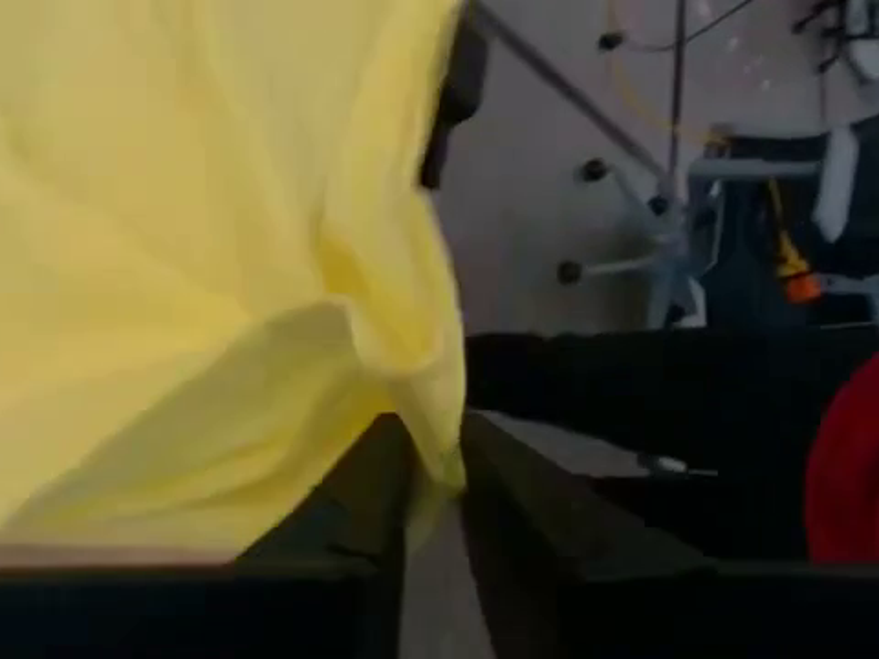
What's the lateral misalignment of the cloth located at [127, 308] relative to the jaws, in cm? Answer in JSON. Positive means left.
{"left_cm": 9.9}
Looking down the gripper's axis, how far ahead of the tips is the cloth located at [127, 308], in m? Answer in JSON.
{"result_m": 0.096}
